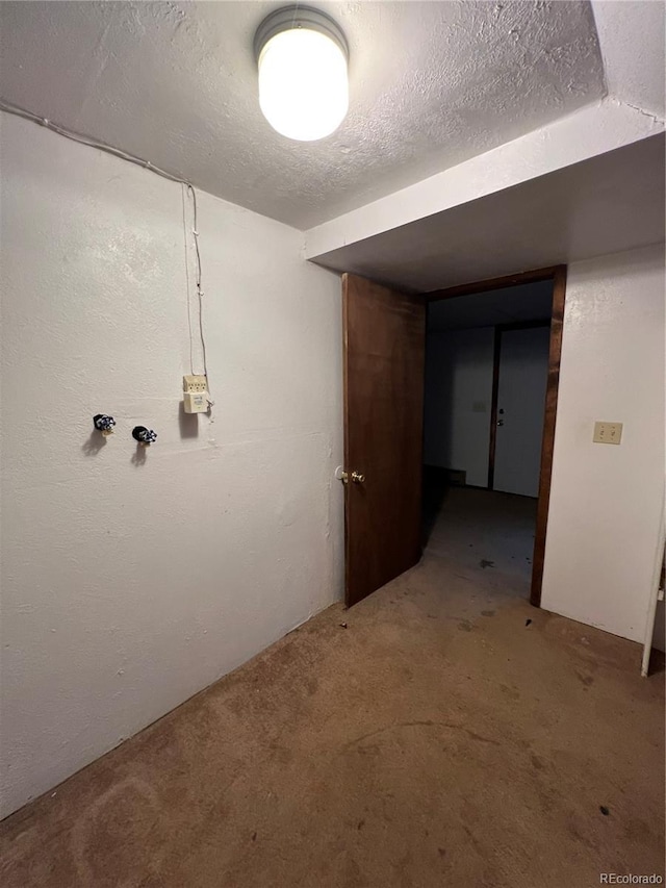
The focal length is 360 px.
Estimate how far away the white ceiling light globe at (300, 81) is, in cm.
80.6
